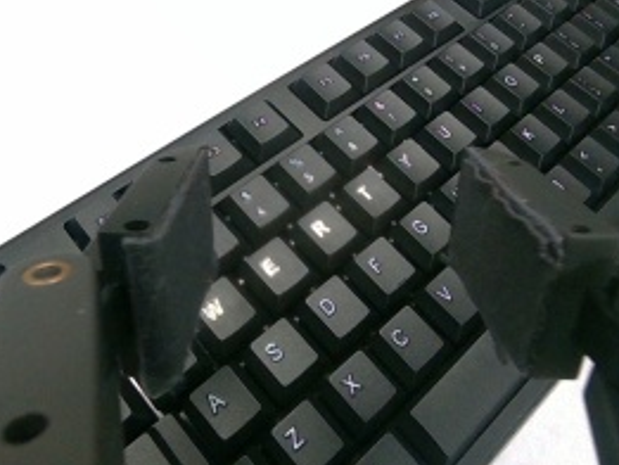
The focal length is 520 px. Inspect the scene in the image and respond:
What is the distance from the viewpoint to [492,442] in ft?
0.435

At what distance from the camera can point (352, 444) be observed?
0.126 metres

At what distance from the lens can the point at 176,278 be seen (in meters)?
0.087

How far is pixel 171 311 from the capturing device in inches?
3.36

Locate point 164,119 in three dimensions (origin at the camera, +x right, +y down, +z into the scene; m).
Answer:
(-0.053, -0.041, 0.186)

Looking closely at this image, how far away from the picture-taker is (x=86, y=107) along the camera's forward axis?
0.185 metres

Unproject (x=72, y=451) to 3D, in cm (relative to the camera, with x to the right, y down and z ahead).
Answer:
(-2.3, 2.2, 5.0)

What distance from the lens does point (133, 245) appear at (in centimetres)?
7.7

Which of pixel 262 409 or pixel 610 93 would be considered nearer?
pixel 262 409

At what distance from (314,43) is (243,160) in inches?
3.36

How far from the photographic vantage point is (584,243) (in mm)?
78

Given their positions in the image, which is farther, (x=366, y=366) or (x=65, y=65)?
(x=65, y=65)

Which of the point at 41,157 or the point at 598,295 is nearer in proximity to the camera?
the point at 598,295

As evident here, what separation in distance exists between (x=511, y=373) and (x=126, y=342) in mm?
101

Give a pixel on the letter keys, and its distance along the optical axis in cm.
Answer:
(373, 195), 15.5 cm

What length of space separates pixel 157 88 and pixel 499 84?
12.5 centimetres

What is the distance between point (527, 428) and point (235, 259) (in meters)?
0.096

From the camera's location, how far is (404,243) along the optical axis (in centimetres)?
15.2
